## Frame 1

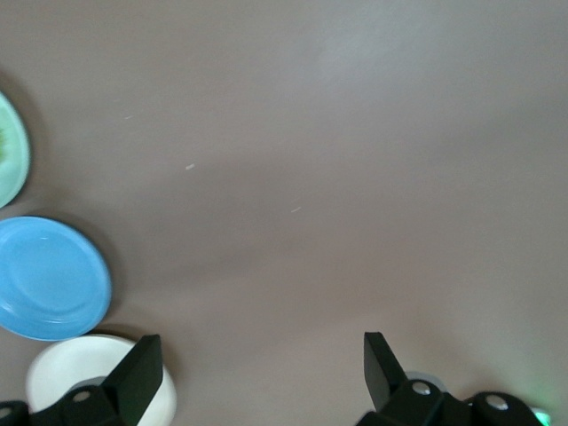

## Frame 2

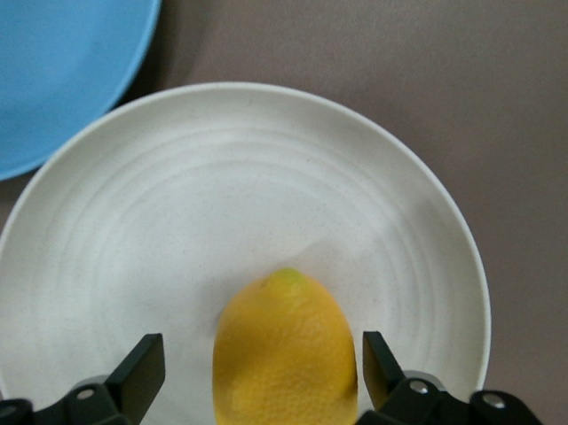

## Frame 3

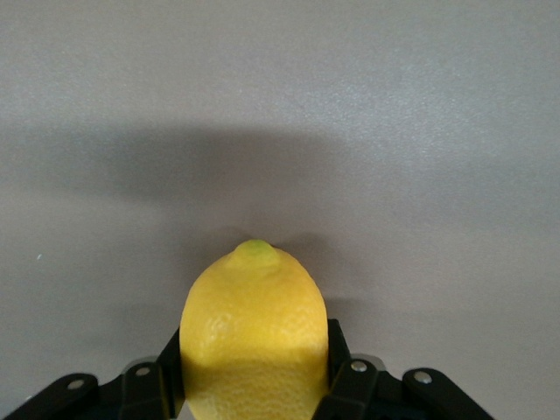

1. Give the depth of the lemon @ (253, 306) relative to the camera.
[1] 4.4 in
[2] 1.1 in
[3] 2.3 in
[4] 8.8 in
1
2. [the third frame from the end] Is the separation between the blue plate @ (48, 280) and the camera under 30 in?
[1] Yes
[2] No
1
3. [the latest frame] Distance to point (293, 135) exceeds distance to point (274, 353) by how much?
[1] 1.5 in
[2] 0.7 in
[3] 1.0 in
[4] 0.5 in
1
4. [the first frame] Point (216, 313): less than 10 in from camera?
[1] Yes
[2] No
2
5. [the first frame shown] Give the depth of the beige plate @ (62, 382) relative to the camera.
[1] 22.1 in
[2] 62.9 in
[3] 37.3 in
1
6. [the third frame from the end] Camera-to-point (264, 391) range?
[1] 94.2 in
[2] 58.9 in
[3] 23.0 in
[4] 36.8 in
3
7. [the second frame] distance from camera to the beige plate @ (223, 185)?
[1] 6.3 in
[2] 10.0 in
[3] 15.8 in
1
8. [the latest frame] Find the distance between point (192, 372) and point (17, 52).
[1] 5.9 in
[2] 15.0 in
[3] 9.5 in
1
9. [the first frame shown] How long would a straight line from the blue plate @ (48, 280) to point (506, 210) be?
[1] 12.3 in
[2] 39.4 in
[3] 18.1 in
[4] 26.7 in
4
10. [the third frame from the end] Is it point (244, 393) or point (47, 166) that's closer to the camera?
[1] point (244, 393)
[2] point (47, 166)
2
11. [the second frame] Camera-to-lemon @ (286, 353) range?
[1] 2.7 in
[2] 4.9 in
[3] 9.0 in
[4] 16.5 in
2
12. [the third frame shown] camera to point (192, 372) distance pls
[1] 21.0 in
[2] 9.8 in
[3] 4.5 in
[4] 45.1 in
3
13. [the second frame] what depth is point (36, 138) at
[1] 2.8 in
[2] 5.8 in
2
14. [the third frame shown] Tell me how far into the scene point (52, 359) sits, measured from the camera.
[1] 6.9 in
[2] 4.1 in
1
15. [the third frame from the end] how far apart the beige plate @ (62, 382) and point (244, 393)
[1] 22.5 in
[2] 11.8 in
2
